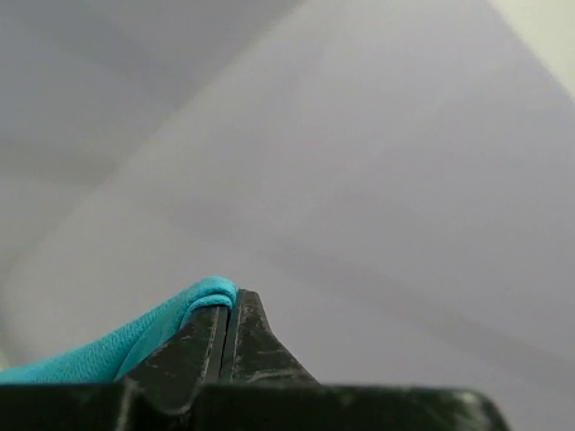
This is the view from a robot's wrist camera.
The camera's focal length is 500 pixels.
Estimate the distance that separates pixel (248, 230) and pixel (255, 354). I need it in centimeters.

70.1 centimeters

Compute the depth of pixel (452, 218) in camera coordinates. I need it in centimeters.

72.8 centimeters

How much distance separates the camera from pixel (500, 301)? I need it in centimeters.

71.2 centimeters

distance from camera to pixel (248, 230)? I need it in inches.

31.1 inches

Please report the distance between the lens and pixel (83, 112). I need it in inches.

26.0 inches

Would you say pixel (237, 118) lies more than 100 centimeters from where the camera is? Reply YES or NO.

NO

